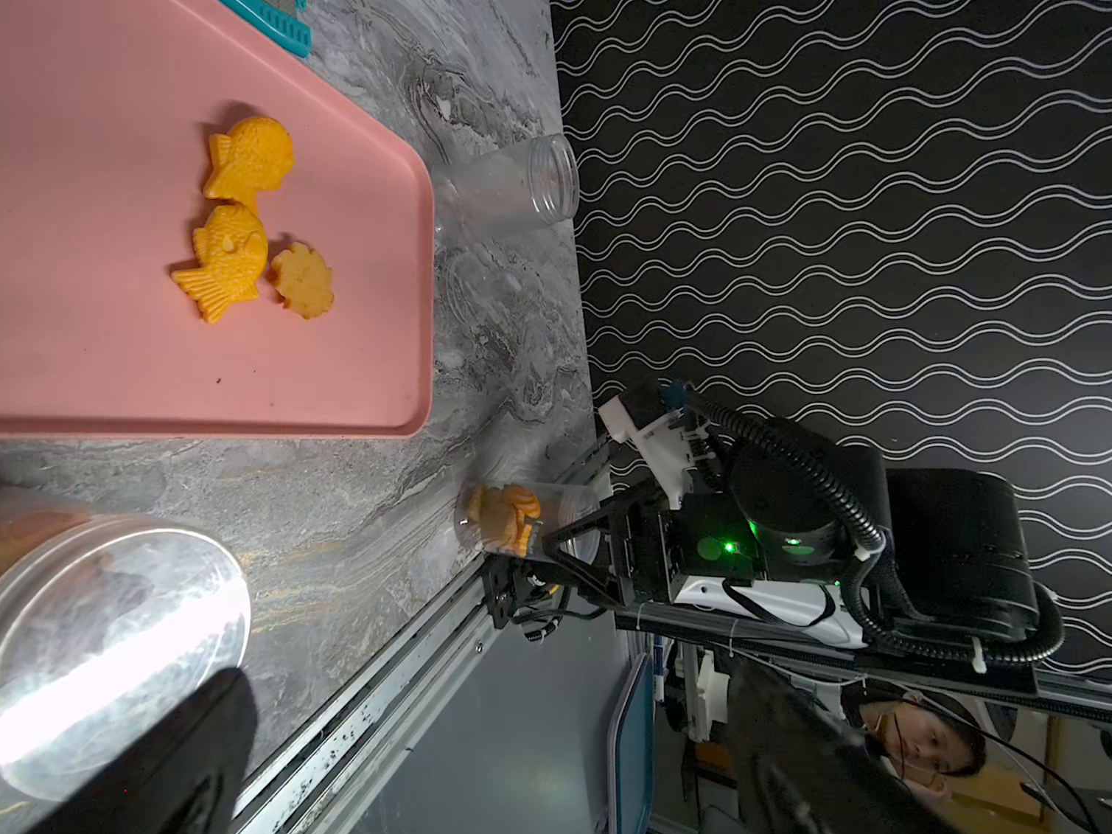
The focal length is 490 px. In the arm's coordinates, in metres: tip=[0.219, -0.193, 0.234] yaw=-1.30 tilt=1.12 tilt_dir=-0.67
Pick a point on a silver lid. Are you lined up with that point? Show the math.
Silver lid: at (105, 650)
Spot straight below the gripper: (494, 699)
Error right in the picture ≈ -0.025 m
Error up in the picture ≈ -0.001 m
Picture right, in the arm's axes = (cos(yaw), sin(yaw)) = (cos(-1.30), sin(-1.30)) = (0.267, -0.964)
Picture up, in the arm's axes = (-sin(yaw), cos(yaw)) = (0.964, 0.267)
Move = error right × picture right + error up × picture up = -0.025 × (0.267, -0.964) + (-0.001) × (0.964, 0.267) = (-0.008, 0.024) m
Goal = tip + move = (0.219, -0.193) + (-0.008, 0.024) = (0.211, -0.169) m
Length of the move = √((-0.008)² + 0.024²) = 0.025 m
Lined up (within 0.02 m)? 0.025 ≥ 0.02, so no
